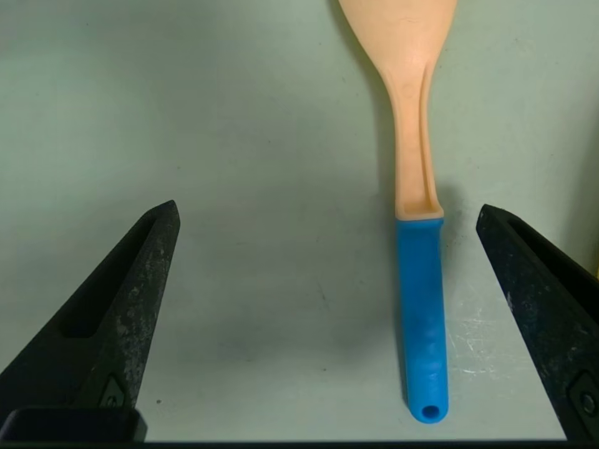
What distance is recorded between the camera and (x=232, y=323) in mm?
155

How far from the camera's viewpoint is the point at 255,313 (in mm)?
154

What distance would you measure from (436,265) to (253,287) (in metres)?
0.067

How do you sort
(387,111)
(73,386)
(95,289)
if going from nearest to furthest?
(73,386), (95,289), (387,111)

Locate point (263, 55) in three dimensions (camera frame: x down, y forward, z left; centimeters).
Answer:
(-6.1, 14.6, 1.3)

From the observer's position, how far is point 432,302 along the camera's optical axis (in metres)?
0.138

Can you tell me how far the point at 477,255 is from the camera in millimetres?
145

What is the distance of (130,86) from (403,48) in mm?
100

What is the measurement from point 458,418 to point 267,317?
8.1 cm

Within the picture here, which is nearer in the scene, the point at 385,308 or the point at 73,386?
the point at 73,386

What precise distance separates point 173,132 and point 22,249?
79 millimetres

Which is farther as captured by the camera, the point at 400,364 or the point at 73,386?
the point at 400,364

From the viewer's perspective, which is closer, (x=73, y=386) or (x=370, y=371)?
(x=73, y=386)

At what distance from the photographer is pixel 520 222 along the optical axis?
110 mm

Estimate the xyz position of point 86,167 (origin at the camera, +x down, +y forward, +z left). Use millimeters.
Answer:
(-22, 155, 83)

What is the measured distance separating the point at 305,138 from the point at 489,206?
6.6cm

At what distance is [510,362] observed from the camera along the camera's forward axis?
147mm

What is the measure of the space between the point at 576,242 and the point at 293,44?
12.3cm

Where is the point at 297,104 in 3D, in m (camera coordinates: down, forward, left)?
(-0.044, 0.146, 0.001)

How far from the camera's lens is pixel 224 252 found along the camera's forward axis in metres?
0.153

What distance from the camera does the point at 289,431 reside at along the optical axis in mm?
156

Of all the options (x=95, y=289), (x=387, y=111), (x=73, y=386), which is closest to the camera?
(x=73, y=386)

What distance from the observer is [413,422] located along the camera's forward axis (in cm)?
15.2
